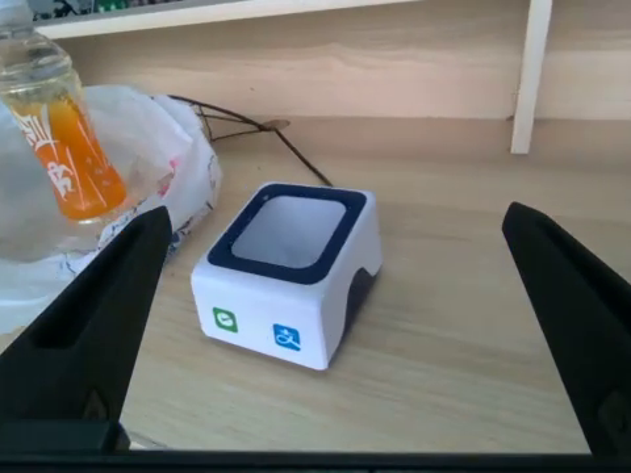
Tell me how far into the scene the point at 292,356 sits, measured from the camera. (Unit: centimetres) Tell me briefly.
Roughly 26.9 centimetres from the viewpoint.
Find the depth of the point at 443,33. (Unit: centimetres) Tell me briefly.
Maybe 53.6 centimetres.
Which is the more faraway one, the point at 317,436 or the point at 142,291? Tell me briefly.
The point at 317,436.
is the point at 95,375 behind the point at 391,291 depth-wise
no
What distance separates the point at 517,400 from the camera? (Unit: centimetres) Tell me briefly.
Depth: 24.6 centimetres.
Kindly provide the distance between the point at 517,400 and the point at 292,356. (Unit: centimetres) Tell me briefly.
Around 13.4 centimetres, point to point.
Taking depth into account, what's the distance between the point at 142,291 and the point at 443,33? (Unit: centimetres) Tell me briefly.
~55.0 centimetres
